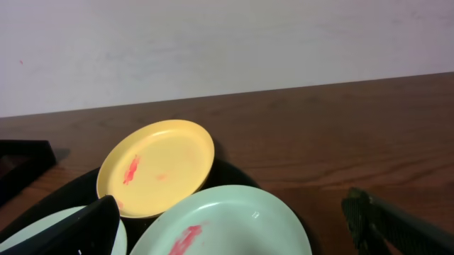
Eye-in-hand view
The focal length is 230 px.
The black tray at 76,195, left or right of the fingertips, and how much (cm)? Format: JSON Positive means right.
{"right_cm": -23.6}

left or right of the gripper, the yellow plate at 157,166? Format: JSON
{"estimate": "left"}

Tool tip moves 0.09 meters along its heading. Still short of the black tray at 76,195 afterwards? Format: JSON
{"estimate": true}

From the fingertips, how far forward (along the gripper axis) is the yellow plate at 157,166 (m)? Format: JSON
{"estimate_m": 0.234}

